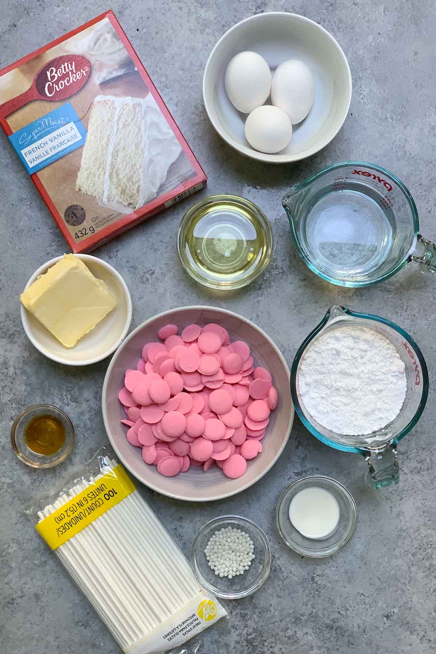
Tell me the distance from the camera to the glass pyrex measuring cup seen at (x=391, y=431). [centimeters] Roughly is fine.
roughly 61 cm
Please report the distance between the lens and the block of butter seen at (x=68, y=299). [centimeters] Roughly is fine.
roughly 62 cm
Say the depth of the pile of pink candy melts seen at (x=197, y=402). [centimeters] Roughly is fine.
roughly 62 cm
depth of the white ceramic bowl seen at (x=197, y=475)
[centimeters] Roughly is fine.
roughly 64 cm
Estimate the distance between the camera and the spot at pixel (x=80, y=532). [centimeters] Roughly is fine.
roughly 62 cm
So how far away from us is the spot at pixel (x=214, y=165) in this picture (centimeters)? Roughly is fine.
roughly 65 cm
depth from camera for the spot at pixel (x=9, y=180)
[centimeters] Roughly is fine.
roughly 65 cm
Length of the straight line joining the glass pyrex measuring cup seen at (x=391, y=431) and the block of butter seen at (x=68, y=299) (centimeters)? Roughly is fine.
roughly 32 cm
